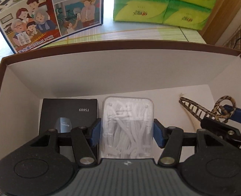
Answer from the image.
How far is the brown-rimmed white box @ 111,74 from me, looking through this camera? About 17.3 cm.
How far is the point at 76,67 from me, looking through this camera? About 14.9 cm.
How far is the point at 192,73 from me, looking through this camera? About 20.2 cm.
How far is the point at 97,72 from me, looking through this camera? About 16.5 cm.
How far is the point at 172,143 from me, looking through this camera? About 7.7 cm.
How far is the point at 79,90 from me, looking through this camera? About 19.7 cm.
